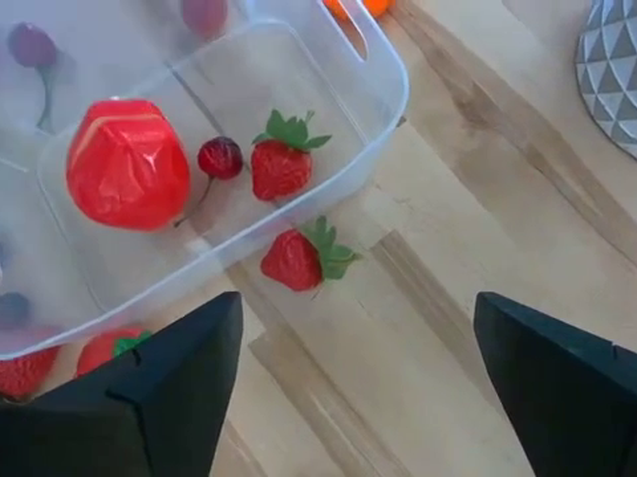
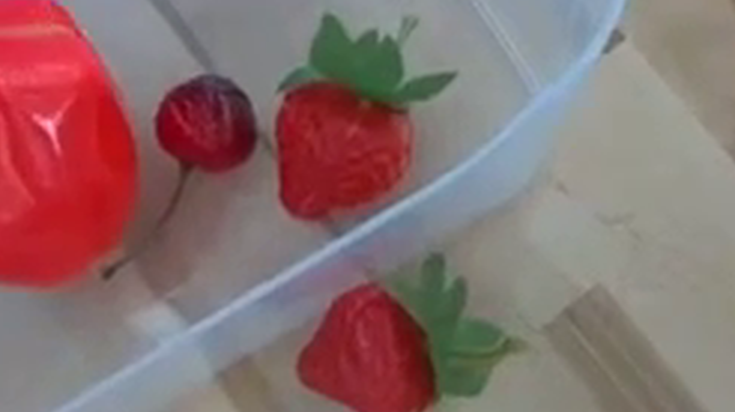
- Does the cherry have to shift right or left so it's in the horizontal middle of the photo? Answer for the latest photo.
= right
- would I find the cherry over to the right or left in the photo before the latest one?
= left
